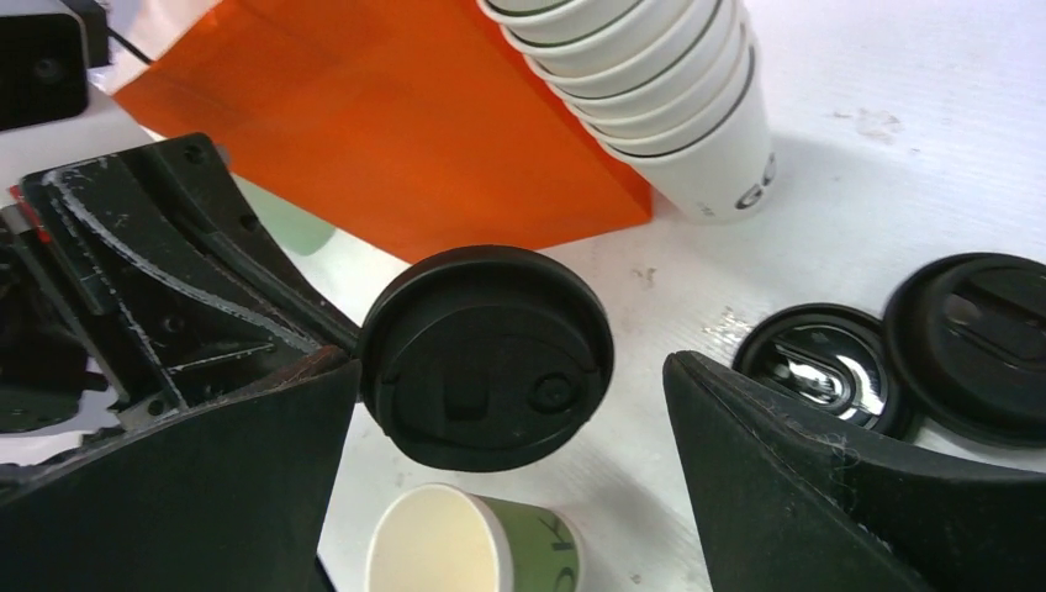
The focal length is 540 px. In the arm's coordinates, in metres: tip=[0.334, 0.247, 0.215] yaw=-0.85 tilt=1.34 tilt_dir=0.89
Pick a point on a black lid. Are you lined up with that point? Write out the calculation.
Black lid: pixel (489, 344)
Going straight down, the gripper lands at: (521, 365)
Offset right in the image ≈ -0.005 m
Offset up in the image ≈ 0.005 m
Image right, in the arm's axes = (cos(yaw), sin(yaw)) = (cos(-0.85), sin(-0.85)) = (0.660, -0.751)
Image up, in the arm's axes = (-sin(yaw), cos(yaw)) = (0.751, 0.660)
Move = offset right × image right + offset up × image up = -0.005 × (0.660, -0.751) + 0.005 × (0.751, 0.660) = (0.000, 0.007) m
New position = tip + move = (0.334, 0.247) + (0.000, 0.007) = (0.334, 0.254) m
Distance to move = √(0.000² + 0.007²) = 0.007 m
Lined up (within 0.02 m)? 0.007 < 0.02, so yes
